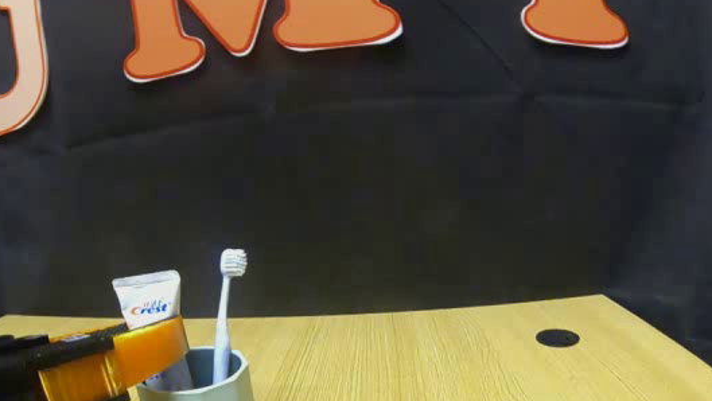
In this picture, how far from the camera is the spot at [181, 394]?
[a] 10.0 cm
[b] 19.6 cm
b
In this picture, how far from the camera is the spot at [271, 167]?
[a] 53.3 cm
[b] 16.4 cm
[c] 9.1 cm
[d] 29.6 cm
a
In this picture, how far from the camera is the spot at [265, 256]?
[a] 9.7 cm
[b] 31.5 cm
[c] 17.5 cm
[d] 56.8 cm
d
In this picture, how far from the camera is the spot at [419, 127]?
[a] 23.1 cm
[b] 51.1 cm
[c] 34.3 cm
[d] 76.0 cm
b
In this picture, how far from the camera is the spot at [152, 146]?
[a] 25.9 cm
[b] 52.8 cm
b
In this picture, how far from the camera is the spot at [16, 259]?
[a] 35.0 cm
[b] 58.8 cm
b
